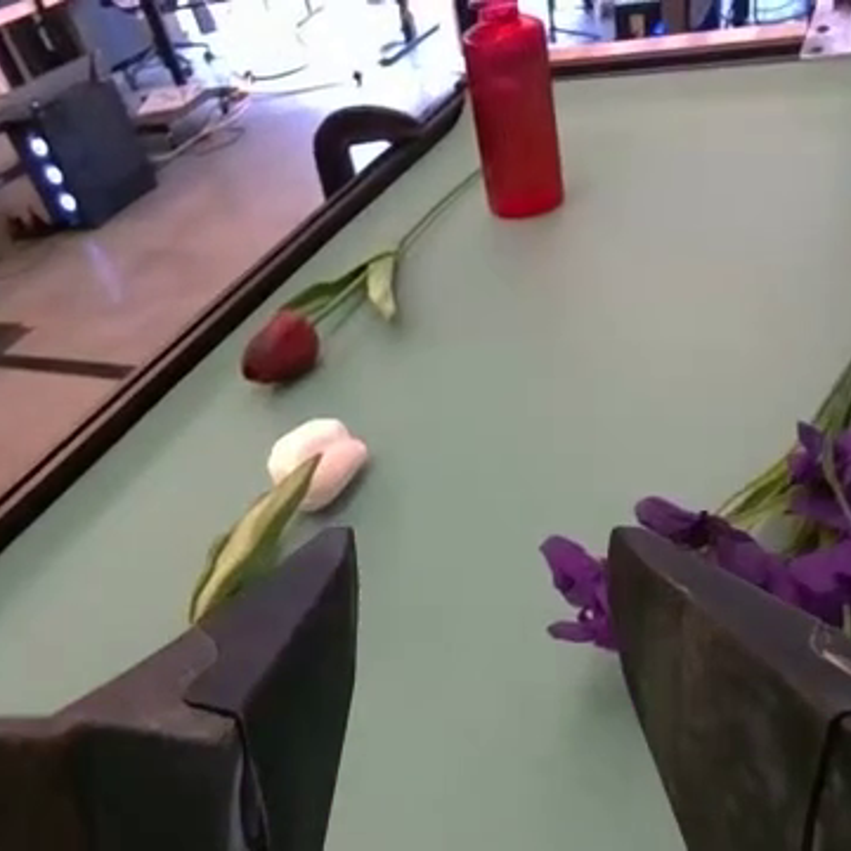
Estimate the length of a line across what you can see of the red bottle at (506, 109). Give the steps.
Real size: about 5.0 cm
Opposite edges: (471, 113), (551, 104)
Size in the image = sqrt((551 - 471)^2 + (113 - 104)^2) = 81 px
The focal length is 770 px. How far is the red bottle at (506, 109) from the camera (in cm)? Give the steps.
Distance = focal length * real size / size in the image = 770 * 5.0 / 81 = 47.5 cm
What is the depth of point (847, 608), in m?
0.206
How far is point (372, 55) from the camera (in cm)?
408.1
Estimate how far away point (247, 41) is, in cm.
438.3
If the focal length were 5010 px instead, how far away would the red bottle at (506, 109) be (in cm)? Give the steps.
Distance = focal length * real size / size in the image = 5010 * 5.0 / 81 = 309.3 cm
